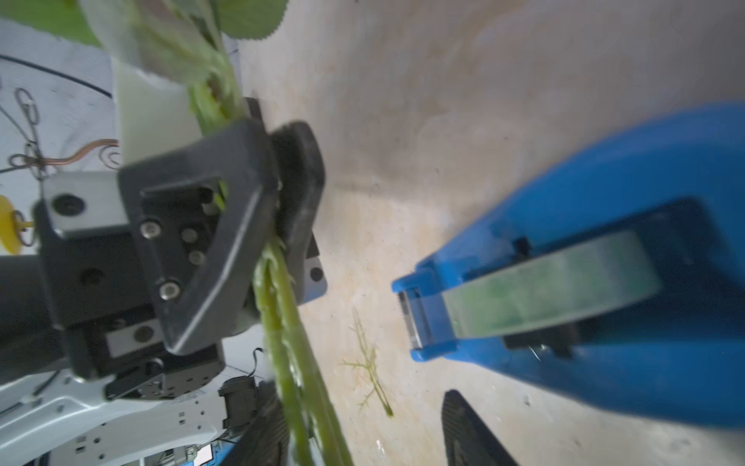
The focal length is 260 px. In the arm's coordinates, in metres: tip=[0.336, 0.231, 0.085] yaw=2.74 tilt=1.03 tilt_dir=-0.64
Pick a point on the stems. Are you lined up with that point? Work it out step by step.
Stems: at (282, 282)
Spot straight below the gripper: (493, 328)
Gap right in the picture ≈ -0.009 m
Gap up in the picture ≈ 0.042 m
Picture right, in the arm's axes = (cos(yaw), sin(yaw)) = (cos(2.74), sin(2.74)) = (-0.920, 0.391)
Picture up, in the arm's axes = (-sin(yaw), cos(yaw)) = (-0.391, -0.920)
Move = gap right · picture right + gap up · picture up = -0.009 · (-0.920, 0.391) + 0.042 · (-0.391, -0.920) = (-0.008, -0.042) m
Goal = tip + move = (0.336, 0.231) + (-0.008, -0.042) = (0.328, 0.189) m
Distance to move = √((-0.008)² + (-0.042)²) = 0.043 m
Lined up (within 0.02 m)? 0.043 ≥ 0.02, so no
